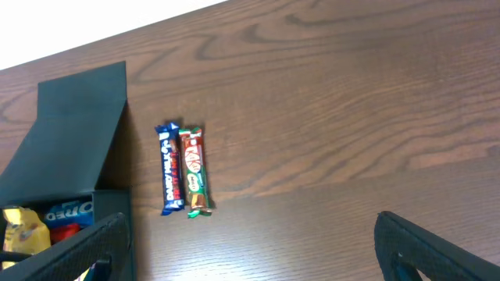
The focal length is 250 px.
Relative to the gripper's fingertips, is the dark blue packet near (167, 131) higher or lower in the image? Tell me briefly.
The dark blue packet near (167, 131) is higher in the image.

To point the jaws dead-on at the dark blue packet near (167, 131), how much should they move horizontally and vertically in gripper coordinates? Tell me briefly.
Move the gripper 134 mm left and 91 mm down.

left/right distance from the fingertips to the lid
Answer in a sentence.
Compared with the fingertips, the lid sits off to the side by 311 mm left.

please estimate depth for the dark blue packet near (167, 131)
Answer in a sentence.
From the lens, the dark blue packet near (167, 131) is about 417 mm away.

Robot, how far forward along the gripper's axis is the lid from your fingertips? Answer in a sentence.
In the gripper's forward direction, the gap from the tips to the lid measures 267 mm.

